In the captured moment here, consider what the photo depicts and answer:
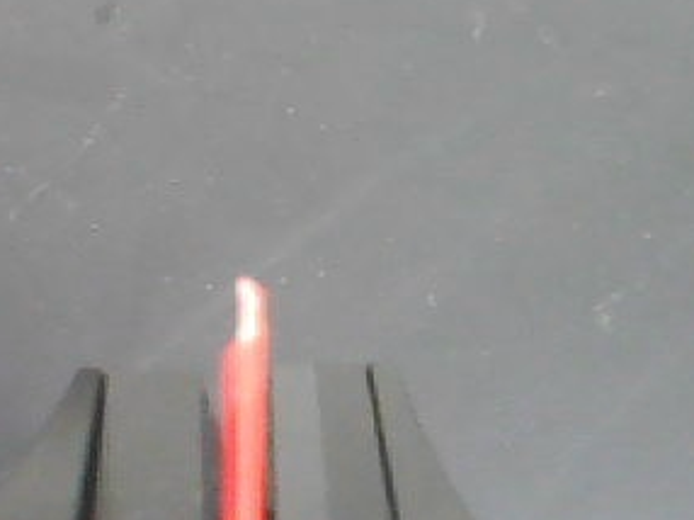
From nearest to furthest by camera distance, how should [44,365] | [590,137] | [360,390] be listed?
[360,390], [44,365], [590,137]

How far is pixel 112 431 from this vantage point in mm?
101

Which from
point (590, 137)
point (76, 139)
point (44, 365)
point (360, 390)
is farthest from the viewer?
point (590, 137)

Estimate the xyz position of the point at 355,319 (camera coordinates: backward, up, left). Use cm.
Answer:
(-22.0, -1.1, -0.1)

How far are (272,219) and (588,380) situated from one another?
0.209 ft

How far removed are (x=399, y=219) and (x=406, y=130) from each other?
0.02 m

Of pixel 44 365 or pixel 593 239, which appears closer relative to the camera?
pixel 44 365

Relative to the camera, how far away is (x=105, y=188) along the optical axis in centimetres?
22.3

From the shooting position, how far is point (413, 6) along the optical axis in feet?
0.85

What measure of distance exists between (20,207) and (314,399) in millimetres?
128

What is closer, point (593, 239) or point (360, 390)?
point (360, 390)

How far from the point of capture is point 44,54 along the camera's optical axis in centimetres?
23.5

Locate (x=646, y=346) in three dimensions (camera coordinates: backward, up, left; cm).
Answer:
(-23.0, -1.5, -5.5)

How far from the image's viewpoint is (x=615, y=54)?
0.867 ft

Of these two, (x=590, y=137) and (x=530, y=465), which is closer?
(x=530, y=465)

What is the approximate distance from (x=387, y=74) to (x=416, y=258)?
44 mm

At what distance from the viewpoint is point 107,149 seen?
0.23m

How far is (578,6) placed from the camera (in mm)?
269

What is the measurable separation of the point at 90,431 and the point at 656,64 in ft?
0.64

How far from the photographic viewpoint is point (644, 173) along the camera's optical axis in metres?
0.25

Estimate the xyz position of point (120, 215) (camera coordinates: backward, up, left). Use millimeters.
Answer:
(-221, 8, 42)

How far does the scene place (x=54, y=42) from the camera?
23.6cm

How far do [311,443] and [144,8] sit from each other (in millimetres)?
165
